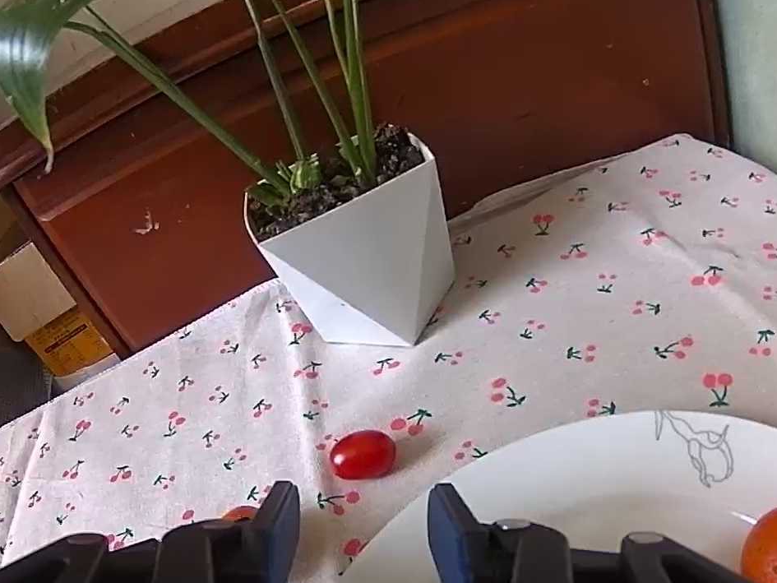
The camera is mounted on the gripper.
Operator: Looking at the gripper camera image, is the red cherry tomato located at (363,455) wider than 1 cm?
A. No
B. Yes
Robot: B.
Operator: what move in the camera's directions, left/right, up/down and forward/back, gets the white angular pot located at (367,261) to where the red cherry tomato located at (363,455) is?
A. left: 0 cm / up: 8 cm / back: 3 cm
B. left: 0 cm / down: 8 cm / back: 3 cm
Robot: B.
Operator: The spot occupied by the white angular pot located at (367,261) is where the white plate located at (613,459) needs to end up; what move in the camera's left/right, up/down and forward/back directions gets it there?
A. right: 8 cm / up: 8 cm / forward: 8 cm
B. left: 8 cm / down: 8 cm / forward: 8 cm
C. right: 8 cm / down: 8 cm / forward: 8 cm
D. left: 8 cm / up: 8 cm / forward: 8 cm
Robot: D.
